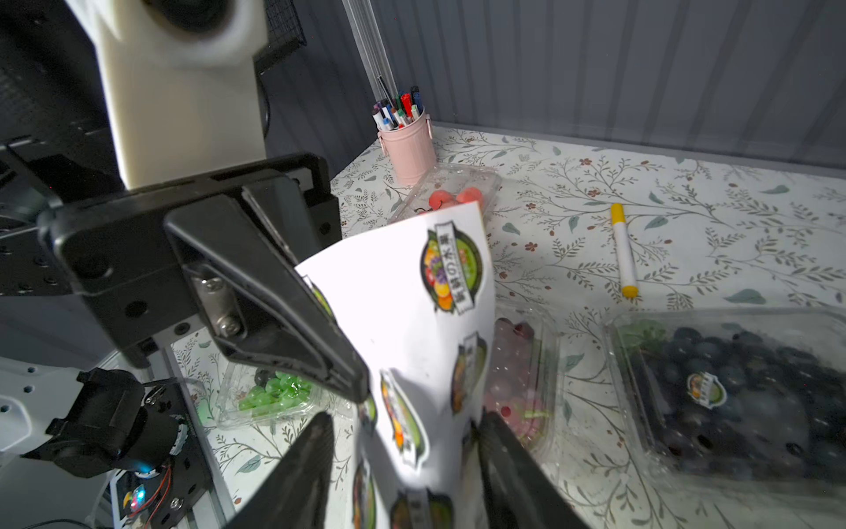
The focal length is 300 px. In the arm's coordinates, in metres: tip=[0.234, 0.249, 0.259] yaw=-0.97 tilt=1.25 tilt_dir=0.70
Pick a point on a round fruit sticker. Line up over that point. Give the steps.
Round fruit sticker: at (450, 259)
Where the gripper would land: (412, 429)
Offset right in the picture ≈ 0.023 m
Offset up in the picture ≈ 0.018 m
Picture right, in the arm's axes = (cos(yaw), sin(yaw)) = (cos(-0.97), sin(-0.97)) = (0.565, -0.825)
Picture up, in the arm's axes = (-sin(yaw), cos(yaw)) = (0.825, 0.565)
Move = offset right × picture right + offset up × picture up = 0.023 × (0.565, -0.825) + 0.018 × (0.825, 0.565) = (0.028, -0.009) m
Target = tip + move = (0.234, 0.249) + (0.028, -0.009) = (0.262, 0.240) m
Distance to move = √(0.028² + (-0.009)²) = 0.029 m
Lined up to begin with (within 0.02 m)? 0.029 ≥ 0.02, so no
